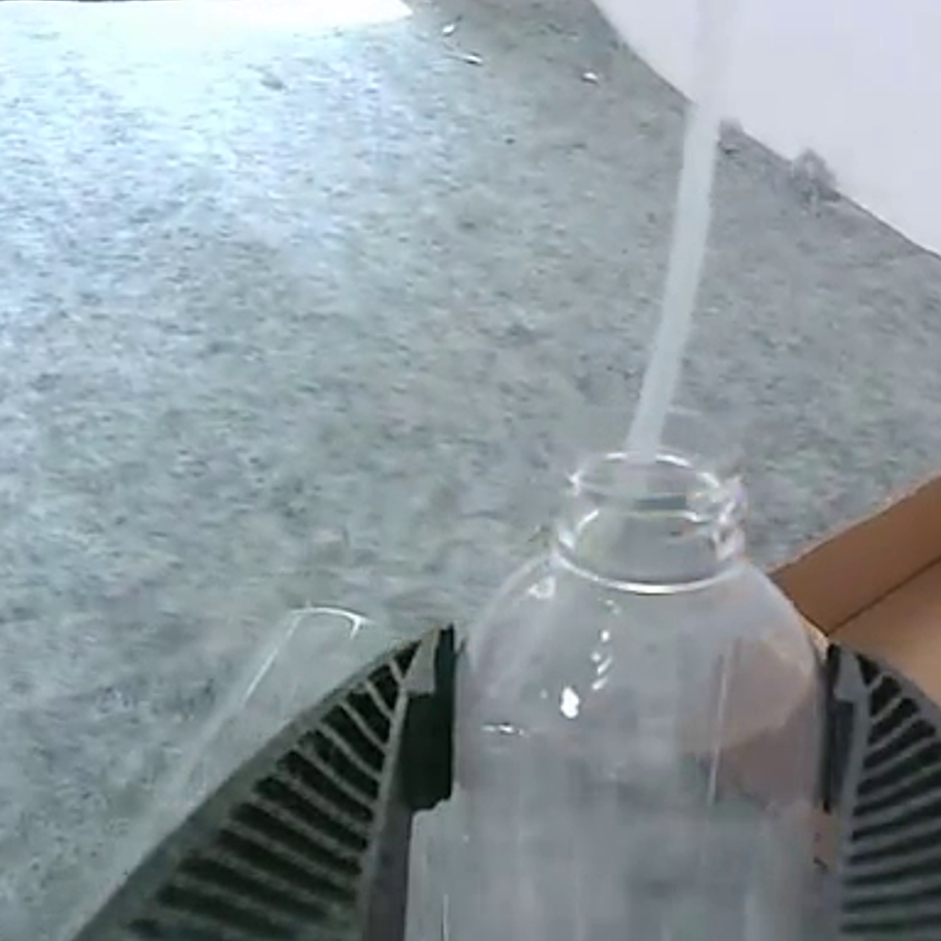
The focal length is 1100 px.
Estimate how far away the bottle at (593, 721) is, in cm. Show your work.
True span ≈ 4.0 cm
Opposite edges: (456, 716), (818, 731)
Span in pixels = sqrt((818 - 456)^2 + (731 - 716)^2) = 362 px
Depth = focal length * true span / span in pixels = 1100 * 4.0 / 362 = 12.2 cm
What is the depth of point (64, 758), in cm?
24.1
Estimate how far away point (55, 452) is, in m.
0.314
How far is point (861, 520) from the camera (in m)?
0.290
